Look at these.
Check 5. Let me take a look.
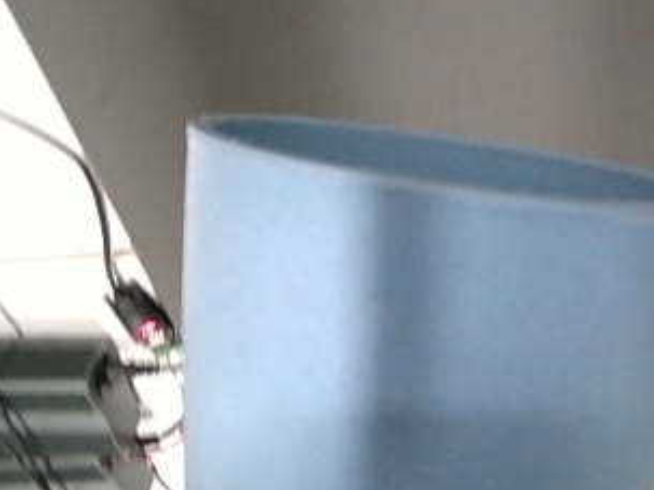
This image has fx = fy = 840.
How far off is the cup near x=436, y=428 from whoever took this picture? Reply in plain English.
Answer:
Depth: 94 mm.
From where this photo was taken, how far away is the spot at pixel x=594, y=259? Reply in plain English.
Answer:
Roughly 86 mm.
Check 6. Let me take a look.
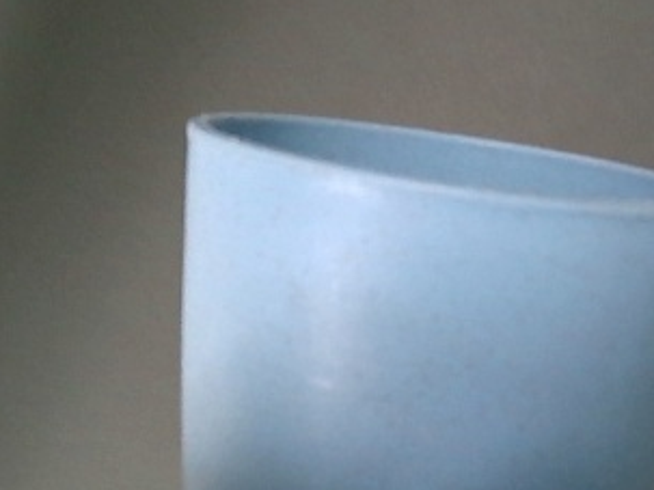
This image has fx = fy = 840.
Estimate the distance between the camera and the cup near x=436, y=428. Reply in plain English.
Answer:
Roughly 95 mm from the viewpoint.
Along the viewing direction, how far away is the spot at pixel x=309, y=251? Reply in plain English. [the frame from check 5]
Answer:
I'd say 90 mm.
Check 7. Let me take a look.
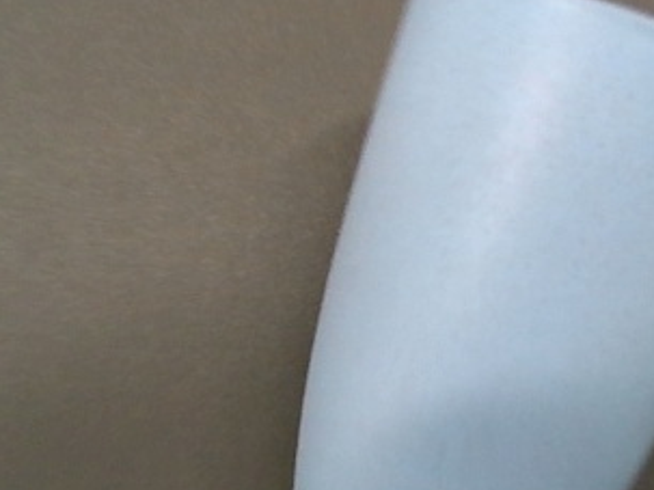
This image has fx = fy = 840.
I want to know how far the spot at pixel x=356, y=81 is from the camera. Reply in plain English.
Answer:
198 mm.
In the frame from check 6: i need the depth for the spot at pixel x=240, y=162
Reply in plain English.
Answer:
Close to 97 mm.
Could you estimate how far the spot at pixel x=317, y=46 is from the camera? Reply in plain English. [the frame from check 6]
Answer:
Approximately 353 mm.
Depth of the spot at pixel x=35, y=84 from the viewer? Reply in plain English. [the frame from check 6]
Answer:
Looks like 431 mm.
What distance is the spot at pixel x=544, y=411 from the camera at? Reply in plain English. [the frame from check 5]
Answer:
The camera is 93 mm from the spot at pixel x=544, y=411.
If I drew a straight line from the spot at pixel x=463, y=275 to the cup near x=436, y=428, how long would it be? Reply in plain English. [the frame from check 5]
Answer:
Looks like 20 mm.
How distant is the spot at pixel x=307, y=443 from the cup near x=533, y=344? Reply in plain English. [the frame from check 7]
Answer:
The distance is about 50 mm.
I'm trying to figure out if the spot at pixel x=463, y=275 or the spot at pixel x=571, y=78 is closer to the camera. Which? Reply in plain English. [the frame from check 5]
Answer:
Pretty sure it's the spot at pixel x=463, y=275.
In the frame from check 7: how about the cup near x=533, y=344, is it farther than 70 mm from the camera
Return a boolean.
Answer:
True
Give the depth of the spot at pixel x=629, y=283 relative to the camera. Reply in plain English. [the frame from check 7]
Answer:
About 124 mm from the camera.
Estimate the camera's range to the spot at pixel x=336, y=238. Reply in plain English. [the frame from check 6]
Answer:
I'd say 90 mm.
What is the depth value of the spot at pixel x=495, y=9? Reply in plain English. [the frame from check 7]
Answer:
126 mm, roughly.
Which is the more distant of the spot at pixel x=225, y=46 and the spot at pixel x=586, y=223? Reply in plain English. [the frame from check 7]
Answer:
The farther one is the spot at pixel x=225, y=46.
